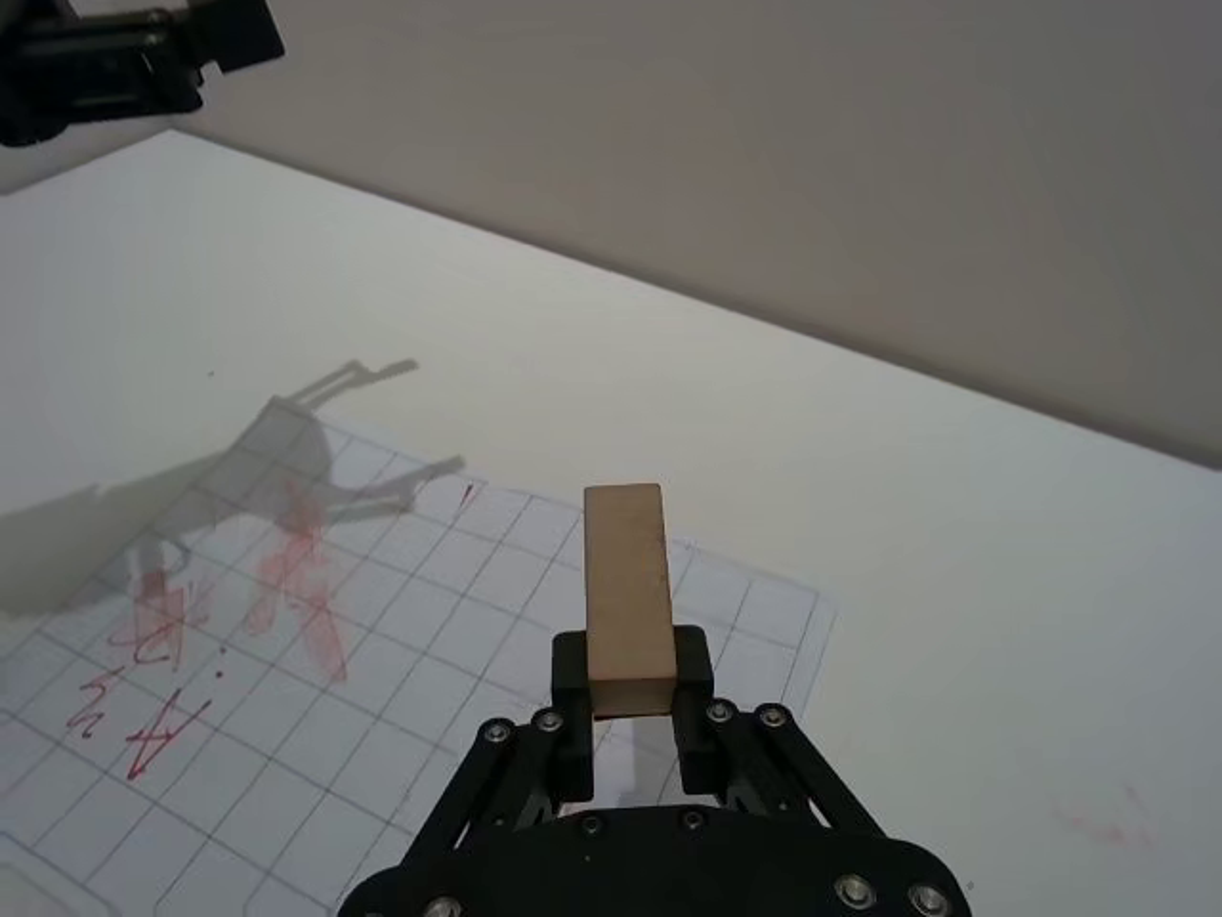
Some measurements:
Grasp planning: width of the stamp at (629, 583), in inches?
0.7 inches.
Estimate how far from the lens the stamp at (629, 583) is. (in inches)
6.4 inches.
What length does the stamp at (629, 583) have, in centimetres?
5.0 centimetres.
